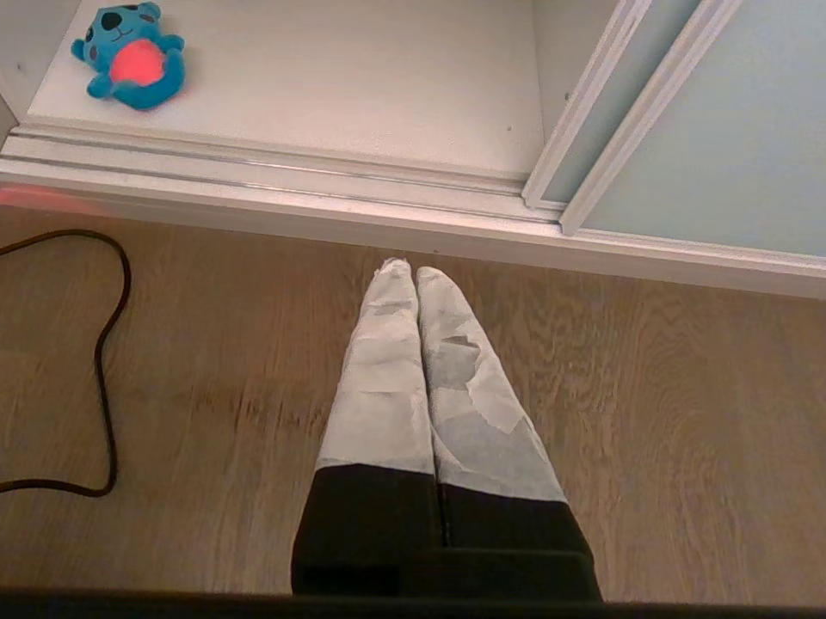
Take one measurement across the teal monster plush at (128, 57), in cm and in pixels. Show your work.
Physical span ≈ 13.9 cm
Edges: (88, 63), (182, 51)
Span in pixels = √((182 − 88)² + (63 − 51)²) = 95 px
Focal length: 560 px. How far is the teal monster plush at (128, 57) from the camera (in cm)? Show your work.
Depth = focal length × physical span / span in pixels = 560 × 13.9 / 95 = 81.9 cm
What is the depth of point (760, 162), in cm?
62.8
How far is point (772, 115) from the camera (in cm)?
56.9
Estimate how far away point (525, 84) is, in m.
0.883
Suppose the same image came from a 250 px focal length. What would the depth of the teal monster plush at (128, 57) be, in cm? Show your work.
Depth = focal length × physical span / span in pixels = 250 × 13.9 / 95 = 36.6 cm
